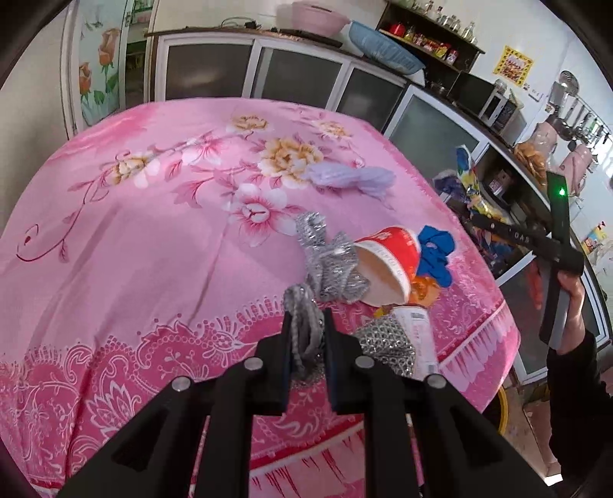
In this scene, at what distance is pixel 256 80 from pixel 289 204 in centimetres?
96.3

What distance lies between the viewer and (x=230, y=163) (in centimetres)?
30.9

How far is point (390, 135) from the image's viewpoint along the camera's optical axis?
1.32m

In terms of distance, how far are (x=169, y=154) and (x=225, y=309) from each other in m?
0.25

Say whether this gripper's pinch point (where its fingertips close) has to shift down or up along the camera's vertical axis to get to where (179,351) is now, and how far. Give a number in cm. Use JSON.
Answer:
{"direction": "down", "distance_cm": 3.7}

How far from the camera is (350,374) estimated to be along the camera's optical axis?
0.07m

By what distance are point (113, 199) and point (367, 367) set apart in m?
0.31

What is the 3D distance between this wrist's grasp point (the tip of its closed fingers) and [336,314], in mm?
97

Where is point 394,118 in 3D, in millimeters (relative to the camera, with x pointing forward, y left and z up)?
(1253, -566, 921)

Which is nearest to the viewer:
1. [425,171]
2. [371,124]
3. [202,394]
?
[202,394]

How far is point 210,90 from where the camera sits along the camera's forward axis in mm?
807

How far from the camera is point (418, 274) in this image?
28.6 centimetres

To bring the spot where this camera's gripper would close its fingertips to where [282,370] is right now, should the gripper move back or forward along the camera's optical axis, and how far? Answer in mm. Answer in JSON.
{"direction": "back", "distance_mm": 53}

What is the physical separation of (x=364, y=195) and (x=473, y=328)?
0.886 ft

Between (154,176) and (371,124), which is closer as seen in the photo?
(154,176)

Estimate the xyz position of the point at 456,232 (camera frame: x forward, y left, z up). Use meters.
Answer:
(0.407, -0.305, 0.057)

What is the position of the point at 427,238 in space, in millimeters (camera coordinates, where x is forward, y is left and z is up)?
(303, -172, 32)

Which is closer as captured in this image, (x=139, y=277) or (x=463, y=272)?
(x=139, y=277)

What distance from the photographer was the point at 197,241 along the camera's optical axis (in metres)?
0.22

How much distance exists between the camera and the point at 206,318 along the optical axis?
18.2cm

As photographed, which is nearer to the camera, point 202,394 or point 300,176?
point 202,394

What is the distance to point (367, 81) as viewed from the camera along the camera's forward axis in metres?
1.02

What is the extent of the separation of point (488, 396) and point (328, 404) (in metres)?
0.25

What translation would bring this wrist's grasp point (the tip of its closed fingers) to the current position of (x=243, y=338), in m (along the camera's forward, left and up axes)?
(0.052, 0.052, -0.029)

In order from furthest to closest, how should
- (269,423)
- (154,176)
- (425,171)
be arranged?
(425,171) > (154,176) > (269,423)

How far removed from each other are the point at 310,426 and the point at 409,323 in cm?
12.0

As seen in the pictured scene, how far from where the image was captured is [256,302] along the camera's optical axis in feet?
0.68
